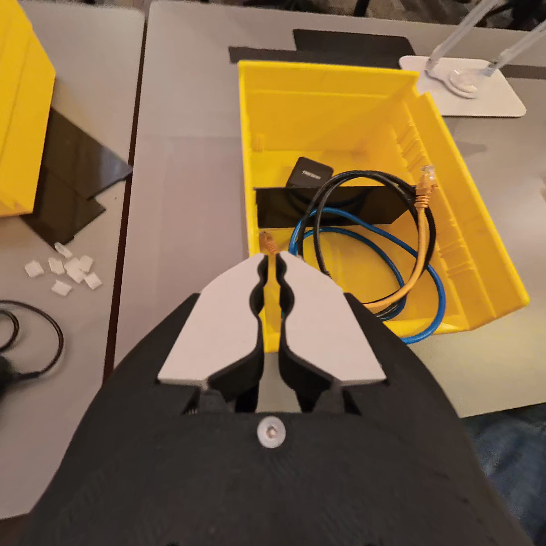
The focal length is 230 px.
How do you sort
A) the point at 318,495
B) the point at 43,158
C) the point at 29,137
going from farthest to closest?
the point at 43,158
the point at 29,137
the point at 318,495

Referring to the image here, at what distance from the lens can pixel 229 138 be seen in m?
0.34

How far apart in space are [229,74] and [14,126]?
1.016 feet

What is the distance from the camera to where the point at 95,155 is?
318 mm

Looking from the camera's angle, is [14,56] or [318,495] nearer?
[318,495]

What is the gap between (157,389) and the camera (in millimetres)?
61

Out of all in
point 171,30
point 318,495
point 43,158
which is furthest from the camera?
point 171,30

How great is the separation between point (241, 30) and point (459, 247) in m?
0.55

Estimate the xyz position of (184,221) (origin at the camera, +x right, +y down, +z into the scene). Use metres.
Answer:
(-0.111, -0.065, 0.288)

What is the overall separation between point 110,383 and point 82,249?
0.29 m

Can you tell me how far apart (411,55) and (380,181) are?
470mm

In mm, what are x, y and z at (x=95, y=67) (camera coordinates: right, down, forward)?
(-288, -334, 373)

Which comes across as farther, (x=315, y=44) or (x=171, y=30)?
(x=315, y=44)

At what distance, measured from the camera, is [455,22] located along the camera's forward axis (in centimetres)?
200.7

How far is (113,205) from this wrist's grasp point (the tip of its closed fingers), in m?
0.27

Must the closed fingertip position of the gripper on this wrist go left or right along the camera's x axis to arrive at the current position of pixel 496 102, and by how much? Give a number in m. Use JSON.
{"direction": "right", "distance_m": 0.429}

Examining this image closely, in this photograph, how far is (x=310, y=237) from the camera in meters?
0.29

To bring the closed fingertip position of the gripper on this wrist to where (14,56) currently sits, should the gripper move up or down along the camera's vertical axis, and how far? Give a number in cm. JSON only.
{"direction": "up", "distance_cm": 25.1}

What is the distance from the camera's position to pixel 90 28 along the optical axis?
0.40 metres

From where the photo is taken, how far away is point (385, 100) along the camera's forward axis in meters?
0.29

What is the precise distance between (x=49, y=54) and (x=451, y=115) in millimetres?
688

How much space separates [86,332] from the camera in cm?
24.2

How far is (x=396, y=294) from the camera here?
20.4 centimetres

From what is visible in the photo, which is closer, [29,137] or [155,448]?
[155,448]

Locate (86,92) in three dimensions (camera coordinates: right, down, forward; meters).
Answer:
(-0.289, -0.280, 0.354)

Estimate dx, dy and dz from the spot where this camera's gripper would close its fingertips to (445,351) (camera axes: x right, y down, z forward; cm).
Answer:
(19.8, 10.1, 12.1)

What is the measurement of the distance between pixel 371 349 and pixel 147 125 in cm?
41.6
